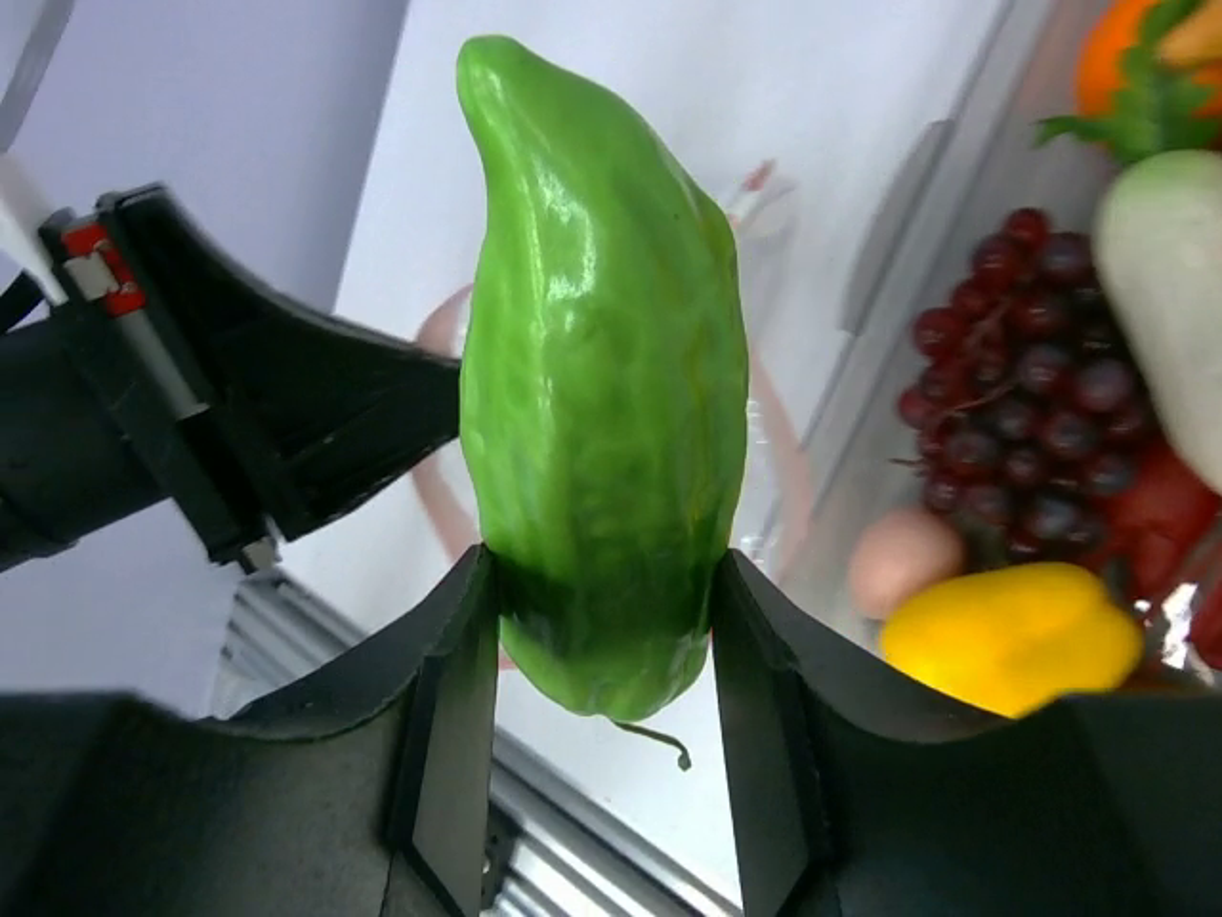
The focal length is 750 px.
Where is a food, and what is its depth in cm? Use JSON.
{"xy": [604, 362], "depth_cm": 10.7}
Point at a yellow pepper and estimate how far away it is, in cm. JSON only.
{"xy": [1012, 639], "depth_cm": 28.6}
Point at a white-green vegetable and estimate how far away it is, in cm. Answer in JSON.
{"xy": [1159, 214], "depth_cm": 25.5}
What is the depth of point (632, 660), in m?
0.140
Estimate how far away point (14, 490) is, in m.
0.180
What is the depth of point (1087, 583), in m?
0.292
